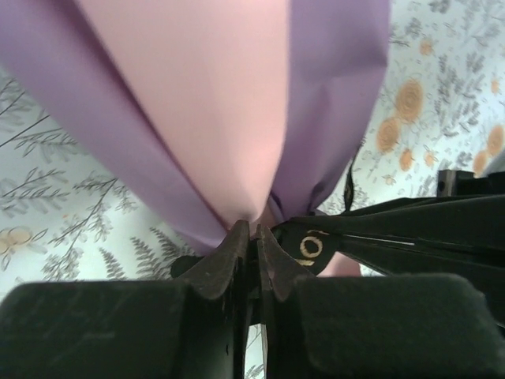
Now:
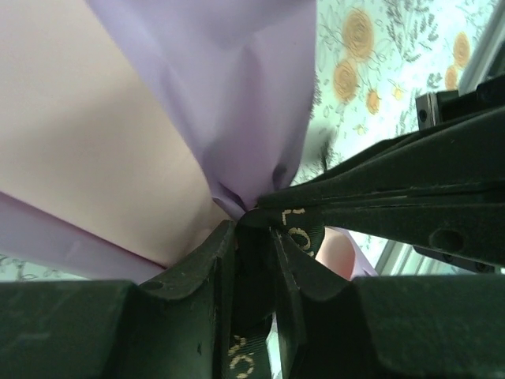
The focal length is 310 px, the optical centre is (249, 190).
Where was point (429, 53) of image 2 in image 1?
[466, 134]
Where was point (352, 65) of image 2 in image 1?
[397, 123]
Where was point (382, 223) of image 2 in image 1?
moved
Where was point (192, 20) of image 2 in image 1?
[293, 53]
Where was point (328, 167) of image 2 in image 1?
[353, 203]
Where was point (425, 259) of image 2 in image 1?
hidden
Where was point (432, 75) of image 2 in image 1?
[463, 153]
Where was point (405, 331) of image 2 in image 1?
on the gripper
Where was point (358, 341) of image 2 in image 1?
on the gripper
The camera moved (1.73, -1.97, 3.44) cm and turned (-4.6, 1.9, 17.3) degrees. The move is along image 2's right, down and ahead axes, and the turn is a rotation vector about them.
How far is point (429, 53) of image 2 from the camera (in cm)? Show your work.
Same point in image 1: (466, 134)
Lens distortion: small
With the camera's turn undone = (466, 134) rotated by (4.6, -1.9, -17.3) degrees = (426, 48)
Disparity in y = 48 - 53 = -5 px, too small to triangulate
Depth by eye ≈ 31.0 cm
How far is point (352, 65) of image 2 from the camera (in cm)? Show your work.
Same point in image 1: (397, 123)
Lens distortion: small
With the camera's turn undone = (397, 123) rotated by (4.6, -1.9, -17.3) degrees = (358, 58)
Disparity in y = 58 - 65 = -7 px, too small to triangulate
Depth by eye ≈ 24.9 cm
